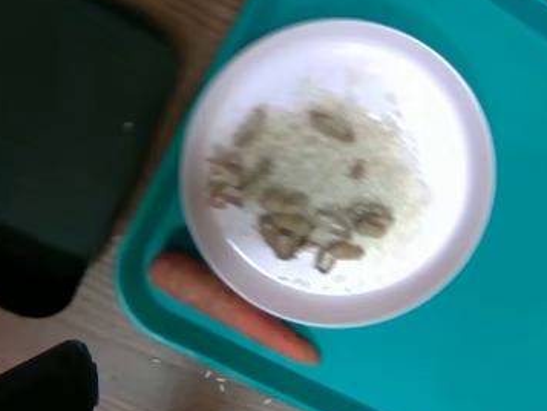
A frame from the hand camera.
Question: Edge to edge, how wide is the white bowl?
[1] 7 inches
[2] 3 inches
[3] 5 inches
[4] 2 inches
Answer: 1

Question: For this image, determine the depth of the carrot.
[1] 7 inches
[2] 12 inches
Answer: 2

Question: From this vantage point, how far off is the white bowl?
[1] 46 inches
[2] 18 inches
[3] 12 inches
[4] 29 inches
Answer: 3

